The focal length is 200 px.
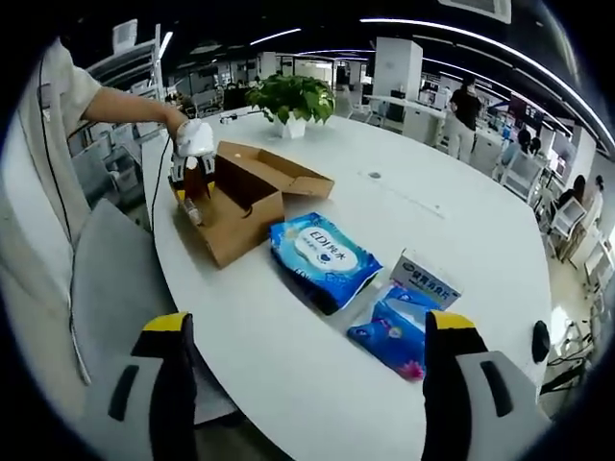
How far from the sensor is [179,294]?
28.6cm

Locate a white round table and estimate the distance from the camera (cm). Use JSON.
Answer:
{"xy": [431, 206], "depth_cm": 46.9}

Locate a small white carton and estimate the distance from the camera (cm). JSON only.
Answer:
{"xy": [427, 279], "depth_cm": 25.6}

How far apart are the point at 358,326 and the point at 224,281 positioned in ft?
0.738

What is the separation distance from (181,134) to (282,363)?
15.81 inches

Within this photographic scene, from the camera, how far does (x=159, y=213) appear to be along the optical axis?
1.479ft

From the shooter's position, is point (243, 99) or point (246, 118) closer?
point (246, 118)

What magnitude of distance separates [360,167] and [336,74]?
6288mm

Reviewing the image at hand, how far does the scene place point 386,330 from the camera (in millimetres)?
208

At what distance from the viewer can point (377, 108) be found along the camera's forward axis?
13.377 ft

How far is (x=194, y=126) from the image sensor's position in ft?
0.943

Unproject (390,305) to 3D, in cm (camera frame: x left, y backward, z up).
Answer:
(-10.1, -22.2, -9.8)

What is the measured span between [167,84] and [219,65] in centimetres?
168.5

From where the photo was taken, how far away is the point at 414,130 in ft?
8.360

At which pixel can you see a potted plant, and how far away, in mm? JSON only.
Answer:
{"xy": [288, 101], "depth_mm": 675}

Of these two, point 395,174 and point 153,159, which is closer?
point 395,174

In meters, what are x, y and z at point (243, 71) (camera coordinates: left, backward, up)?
(2.032, -4.721, 4.879)

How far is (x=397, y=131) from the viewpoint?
11.952 ft

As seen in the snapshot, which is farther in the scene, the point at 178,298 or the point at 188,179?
the point at 188,179

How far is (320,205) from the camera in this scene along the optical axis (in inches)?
18.39
